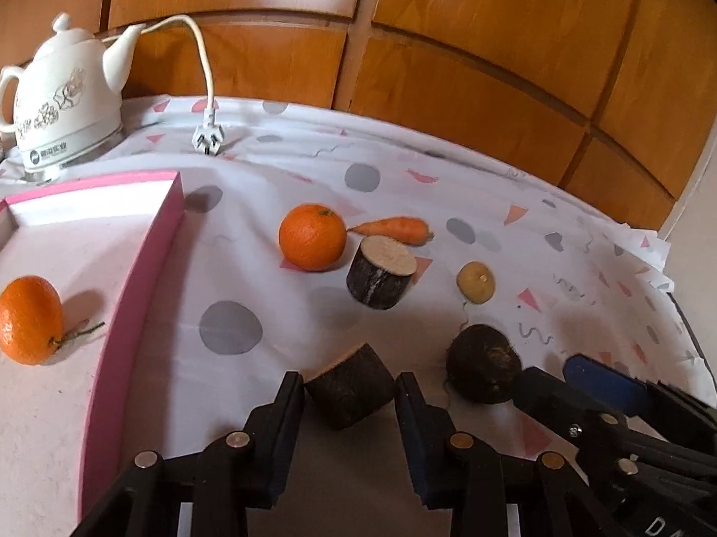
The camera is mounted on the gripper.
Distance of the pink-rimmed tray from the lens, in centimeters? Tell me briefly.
About 12.8 cm.
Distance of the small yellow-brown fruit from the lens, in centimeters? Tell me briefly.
About 19.3 cm.
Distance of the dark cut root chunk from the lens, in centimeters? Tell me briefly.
About 10.6 cm.
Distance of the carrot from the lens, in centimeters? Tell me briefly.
About 21.8 cm.
